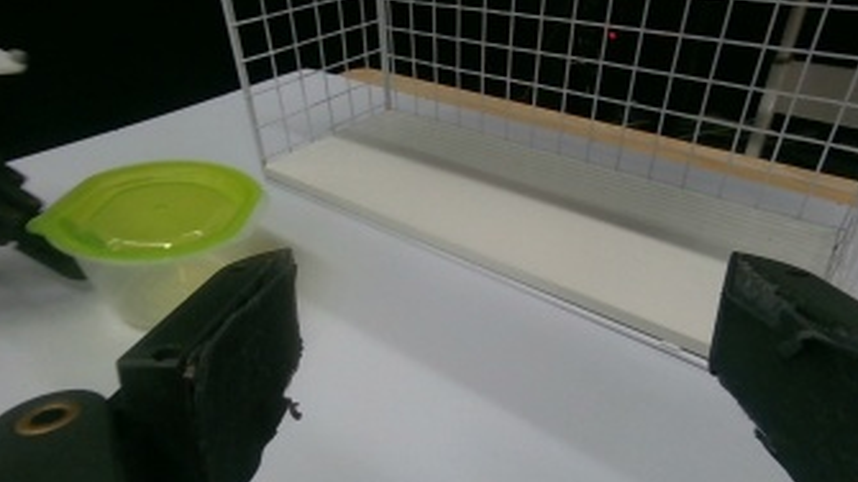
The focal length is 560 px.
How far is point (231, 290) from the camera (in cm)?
8.2
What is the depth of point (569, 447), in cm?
24.7
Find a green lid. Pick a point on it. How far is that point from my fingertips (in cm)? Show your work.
Where the fingertips would meet: pixel (493, 301), depth ≈ 11.2 cm
Green lid: pixel (154, 211), depth ≈ 31.4 cm
Ahead = object depth - fingertip depth = 31.4 - 11.2 = 20.2 cm
Right of the fingertips ≈ -17.6 cm
Down from the fingertips ≈ -3.6 cm
Straight-line distance = √(ahead² + right² + down²) = √(20.2² + (-17.6)² + (-3.6)²) = 27.0 cm
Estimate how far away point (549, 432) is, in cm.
25.4
